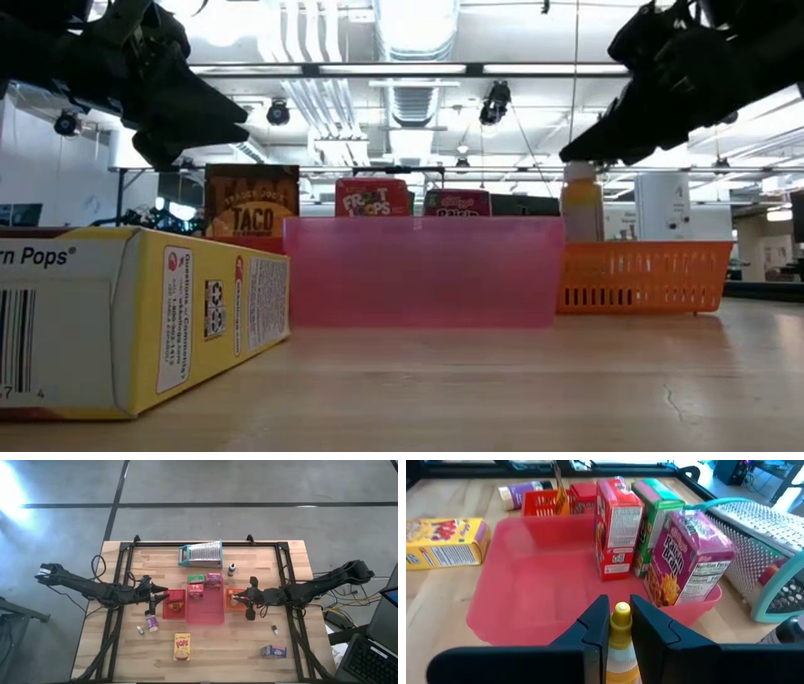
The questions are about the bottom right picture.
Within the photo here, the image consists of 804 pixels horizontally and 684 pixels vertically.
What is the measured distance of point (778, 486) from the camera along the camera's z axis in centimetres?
262.5

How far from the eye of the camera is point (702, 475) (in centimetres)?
319.0

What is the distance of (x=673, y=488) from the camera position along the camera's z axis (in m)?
0.584

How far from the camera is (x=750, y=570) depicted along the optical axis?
0.253 metres

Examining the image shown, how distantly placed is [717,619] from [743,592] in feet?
0.173

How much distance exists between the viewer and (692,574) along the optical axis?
0.185 m

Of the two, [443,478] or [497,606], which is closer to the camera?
[497,606]

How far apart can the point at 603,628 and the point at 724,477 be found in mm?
3730

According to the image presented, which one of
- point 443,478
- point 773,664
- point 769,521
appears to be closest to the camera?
point 773,664

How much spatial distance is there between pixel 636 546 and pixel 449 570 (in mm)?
279

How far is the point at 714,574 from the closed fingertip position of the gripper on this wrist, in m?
0.126

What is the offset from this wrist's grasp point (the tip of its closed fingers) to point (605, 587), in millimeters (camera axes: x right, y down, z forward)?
(-9, 6, 187)

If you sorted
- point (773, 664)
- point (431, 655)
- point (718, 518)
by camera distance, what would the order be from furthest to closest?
point (718, 518)
point (431, 655)
point (773, 664)

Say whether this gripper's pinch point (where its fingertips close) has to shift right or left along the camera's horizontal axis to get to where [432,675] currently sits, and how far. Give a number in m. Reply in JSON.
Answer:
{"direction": "left", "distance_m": 0.042}

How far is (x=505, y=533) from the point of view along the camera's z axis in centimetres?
28.8

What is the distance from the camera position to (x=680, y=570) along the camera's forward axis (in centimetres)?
20.3

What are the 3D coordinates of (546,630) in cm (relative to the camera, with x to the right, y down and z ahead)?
(-5.2, 5.4, 18.2)

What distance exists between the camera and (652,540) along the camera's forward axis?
0.259 metres

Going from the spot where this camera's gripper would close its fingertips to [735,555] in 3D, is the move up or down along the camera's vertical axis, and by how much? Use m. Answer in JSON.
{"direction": "up", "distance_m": 0.032}

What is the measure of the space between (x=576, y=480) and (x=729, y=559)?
0.506 meters

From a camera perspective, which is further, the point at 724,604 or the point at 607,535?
the point at 724,604

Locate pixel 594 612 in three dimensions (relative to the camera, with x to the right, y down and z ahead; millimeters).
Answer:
(-4, 17, 82)

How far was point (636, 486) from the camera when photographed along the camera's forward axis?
26.5 cm

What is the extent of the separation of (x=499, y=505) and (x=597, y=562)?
291 mm

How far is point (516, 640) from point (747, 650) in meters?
0.194

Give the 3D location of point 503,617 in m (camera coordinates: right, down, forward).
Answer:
(-0.125, 0.058, 0.249)

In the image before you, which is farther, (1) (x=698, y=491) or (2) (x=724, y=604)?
(1) (x=698, y=491)
